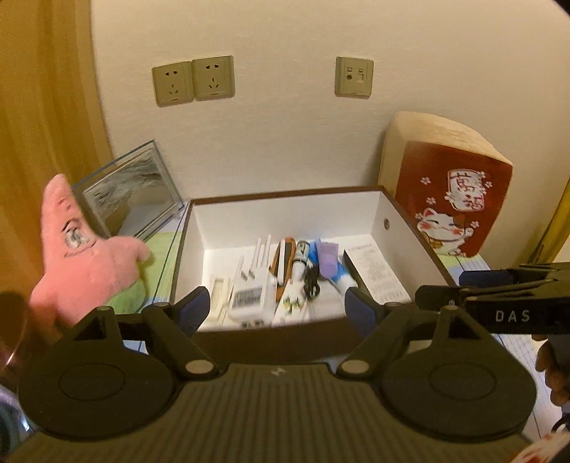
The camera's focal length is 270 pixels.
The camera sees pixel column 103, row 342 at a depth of 6cm.
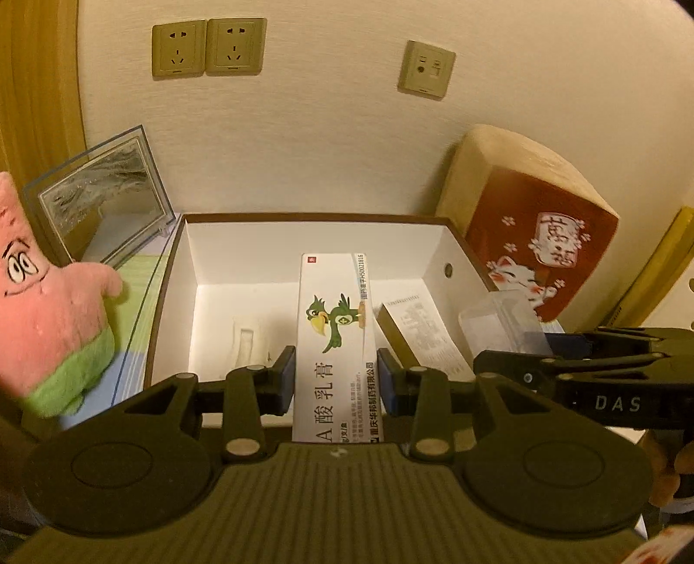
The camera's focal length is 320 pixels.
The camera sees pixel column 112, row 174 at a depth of 37cm.
